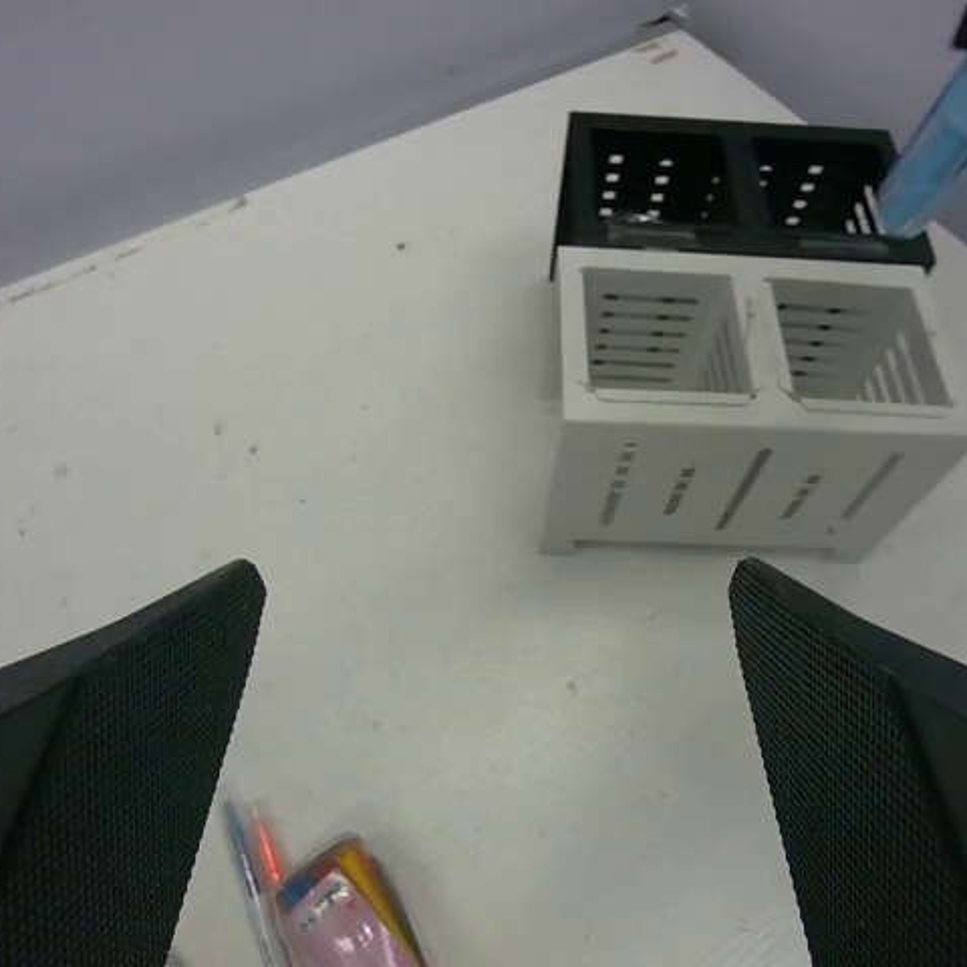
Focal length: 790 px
Left or right: where is the pink-orange glue stick at (x=349, y=917) relative to the jaws? Left
